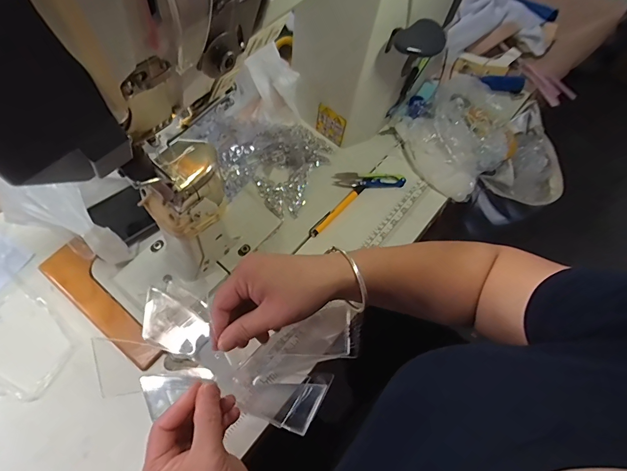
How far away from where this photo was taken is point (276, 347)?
43.2 cm

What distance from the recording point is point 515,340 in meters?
0.33

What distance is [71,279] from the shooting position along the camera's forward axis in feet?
1.50

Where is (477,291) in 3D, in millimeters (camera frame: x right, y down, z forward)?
(161, 55, 367)

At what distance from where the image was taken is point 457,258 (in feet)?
1.22

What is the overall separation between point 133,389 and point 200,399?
16.0 centimetres

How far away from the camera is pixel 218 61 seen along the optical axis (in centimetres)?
21.4

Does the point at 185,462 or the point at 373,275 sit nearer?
the point at 185,462

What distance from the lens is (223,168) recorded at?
1.695ft

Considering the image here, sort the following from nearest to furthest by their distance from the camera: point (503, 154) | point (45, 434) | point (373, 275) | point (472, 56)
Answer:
1. point (373, 275)
2. point (45, 434)
3. point (503, 154)
4. point (472, 56)

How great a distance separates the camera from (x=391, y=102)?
0.55 meters

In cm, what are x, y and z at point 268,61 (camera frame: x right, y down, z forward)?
(-5.7, -22.1, 47.7)

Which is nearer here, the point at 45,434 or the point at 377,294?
the point at 377,294

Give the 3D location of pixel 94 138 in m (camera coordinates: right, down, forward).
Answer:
(-0.113, -0.050, 0.193)

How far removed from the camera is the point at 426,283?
1.167ft

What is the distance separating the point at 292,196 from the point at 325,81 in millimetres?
157

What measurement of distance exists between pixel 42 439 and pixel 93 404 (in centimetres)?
5.9

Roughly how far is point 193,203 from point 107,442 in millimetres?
273

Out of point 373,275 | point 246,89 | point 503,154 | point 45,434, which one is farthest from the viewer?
point 246,89

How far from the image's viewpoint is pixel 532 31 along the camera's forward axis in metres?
0.71

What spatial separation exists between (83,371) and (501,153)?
1.902 feet

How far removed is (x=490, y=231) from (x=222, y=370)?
509 mm

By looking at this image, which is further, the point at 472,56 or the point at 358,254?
the point at 472,56
